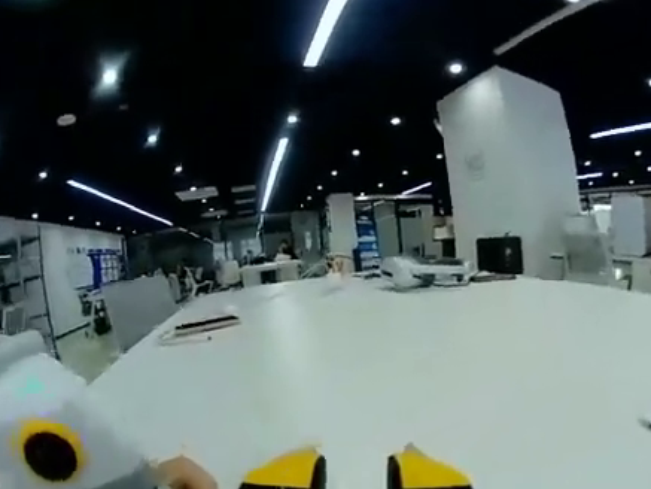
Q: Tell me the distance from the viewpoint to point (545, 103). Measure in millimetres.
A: Looks like 2348 millimetres.
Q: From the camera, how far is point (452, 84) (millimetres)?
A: It's about 2995 millimetres away.
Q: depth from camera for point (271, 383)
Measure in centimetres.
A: It's 34.0 centimetres away.
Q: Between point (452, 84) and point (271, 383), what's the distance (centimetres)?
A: roughly 361.9 centimetres
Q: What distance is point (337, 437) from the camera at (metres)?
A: Somewhere near 0.215 metres.
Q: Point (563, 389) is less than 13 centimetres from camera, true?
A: no
